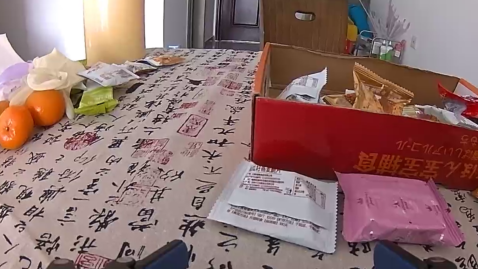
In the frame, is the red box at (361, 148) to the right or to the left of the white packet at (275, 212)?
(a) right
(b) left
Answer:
a
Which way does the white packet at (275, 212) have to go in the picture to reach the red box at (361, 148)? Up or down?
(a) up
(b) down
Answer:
a
